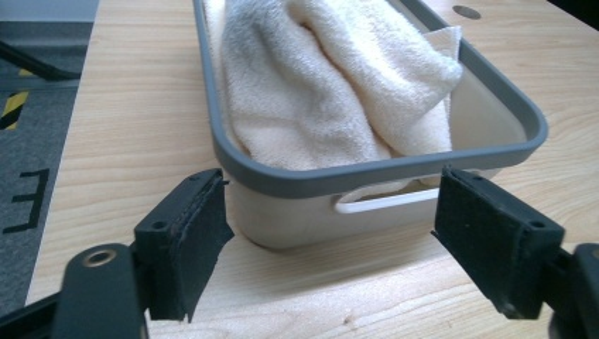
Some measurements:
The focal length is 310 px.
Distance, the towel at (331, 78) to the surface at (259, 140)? 6.6 centimetres
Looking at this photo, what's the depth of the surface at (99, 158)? 22.7 centimetres
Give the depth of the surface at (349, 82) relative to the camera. 16.4 centimetres
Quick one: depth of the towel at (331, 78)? 15.9 centimetres
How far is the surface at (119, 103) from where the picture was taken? 26.5 centimetres
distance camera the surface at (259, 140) 20.1 centimetres
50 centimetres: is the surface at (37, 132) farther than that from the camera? yep
